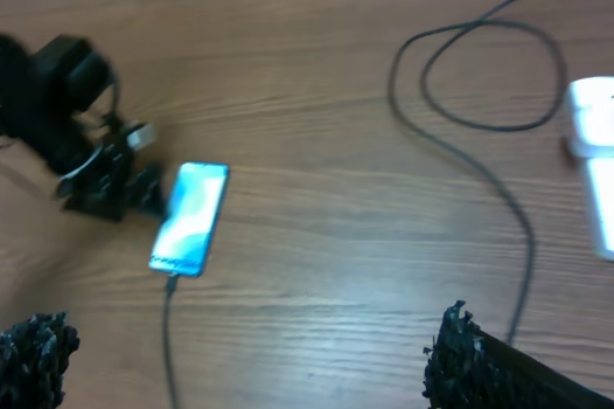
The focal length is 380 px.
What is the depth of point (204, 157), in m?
0.554
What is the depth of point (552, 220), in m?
0.398
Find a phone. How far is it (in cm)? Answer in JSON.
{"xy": [185, 233], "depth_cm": 50.2}
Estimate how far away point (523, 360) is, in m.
0.068
